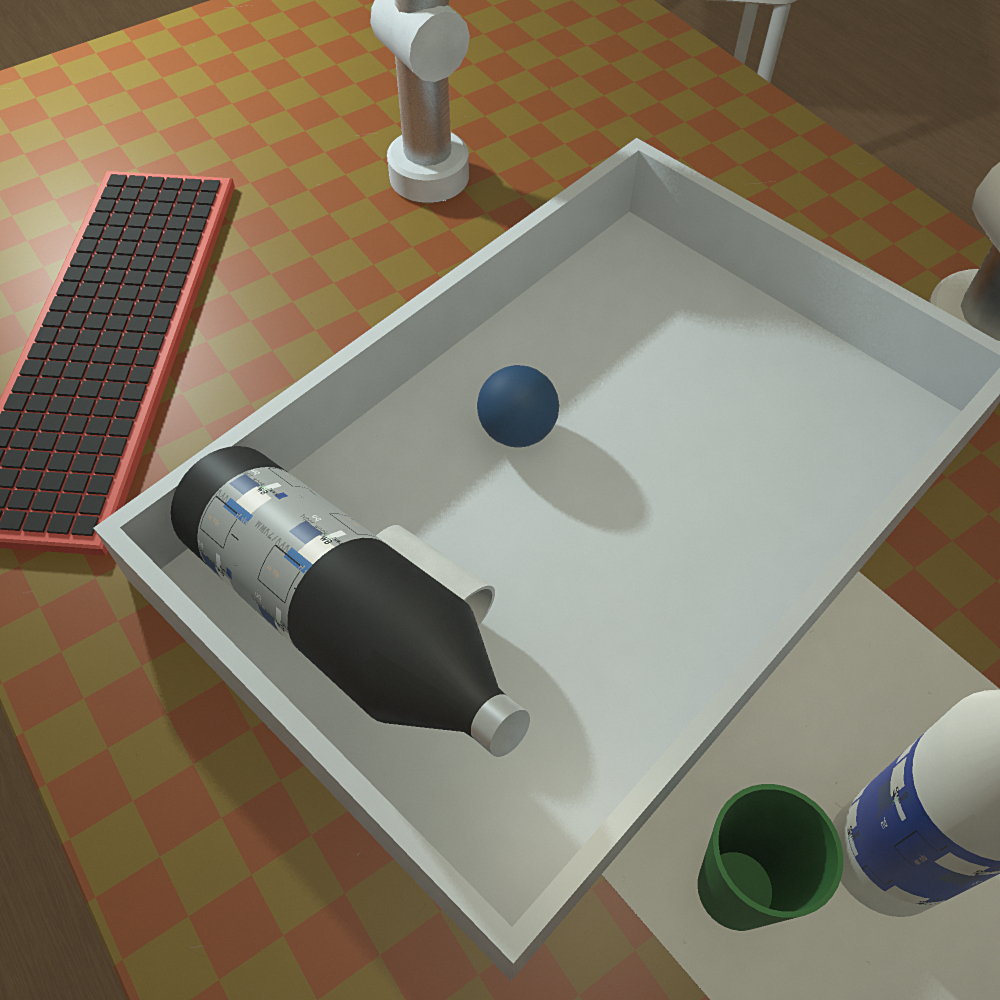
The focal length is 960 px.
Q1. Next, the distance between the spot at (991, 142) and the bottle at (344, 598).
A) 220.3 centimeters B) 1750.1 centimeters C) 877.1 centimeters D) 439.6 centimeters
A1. A

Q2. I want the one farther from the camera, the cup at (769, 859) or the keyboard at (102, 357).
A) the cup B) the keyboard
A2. B

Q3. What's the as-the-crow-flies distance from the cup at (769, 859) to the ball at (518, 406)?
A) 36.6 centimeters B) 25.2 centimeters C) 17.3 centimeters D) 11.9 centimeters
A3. A

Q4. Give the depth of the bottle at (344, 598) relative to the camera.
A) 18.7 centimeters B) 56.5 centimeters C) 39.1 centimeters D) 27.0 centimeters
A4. B

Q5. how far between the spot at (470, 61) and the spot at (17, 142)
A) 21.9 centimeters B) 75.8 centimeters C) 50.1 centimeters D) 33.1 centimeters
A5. C

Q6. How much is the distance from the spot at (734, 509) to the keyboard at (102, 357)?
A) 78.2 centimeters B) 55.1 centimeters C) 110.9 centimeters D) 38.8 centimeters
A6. B

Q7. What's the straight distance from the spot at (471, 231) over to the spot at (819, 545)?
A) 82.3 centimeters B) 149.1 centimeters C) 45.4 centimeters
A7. C

